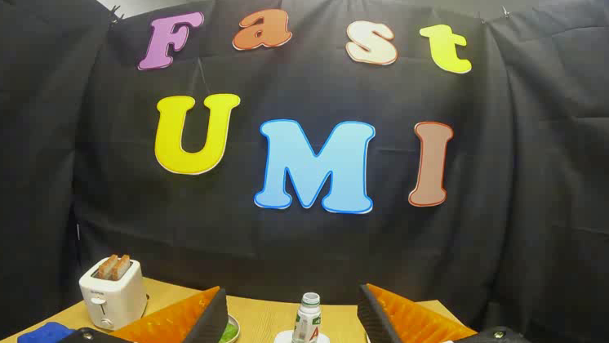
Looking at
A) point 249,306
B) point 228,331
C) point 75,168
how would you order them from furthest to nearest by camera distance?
point 75,168
point 249,306
point 228,331

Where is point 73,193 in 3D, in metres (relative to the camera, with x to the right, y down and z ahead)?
(-0.927, 0.083, 0.775)

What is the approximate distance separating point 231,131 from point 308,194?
30.9 centimetres

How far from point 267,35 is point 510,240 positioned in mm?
1112

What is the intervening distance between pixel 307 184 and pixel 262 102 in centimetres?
30.6

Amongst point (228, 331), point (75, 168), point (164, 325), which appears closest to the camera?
point (164, 325)

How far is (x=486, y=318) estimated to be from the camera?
634 millimetres

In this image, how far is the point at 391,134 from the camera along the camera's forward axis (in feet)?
2.434

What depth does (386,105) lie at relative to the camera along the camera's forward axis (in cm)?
74.5

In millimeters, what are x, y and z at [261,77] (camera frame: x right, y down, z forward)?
(-128, -327, 762)

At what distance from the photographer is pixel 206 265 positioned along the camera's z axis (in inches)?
29.60

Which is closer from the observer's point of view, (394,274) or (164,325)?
(164,325)

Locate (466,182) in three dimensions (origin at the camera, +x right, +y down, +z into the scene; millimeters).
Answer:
(504, 32, 725)

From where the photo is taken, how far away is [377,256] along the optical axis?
736 millimetres

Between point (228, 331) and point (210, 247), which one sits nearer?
point (228, 331)

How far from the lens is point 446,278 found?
72.3 centimetres

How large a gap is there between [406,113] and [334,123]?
0.224m

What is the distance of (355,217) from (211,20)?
0.915 metres

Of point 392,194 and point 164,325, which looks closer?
point 164,325

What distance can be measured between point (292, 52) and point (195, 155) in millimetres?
471

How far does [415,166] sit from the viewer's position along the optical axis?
737mm

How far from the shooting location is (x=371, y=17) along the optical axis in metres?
0.759

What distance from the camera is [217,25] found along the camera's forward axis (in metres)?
0.777
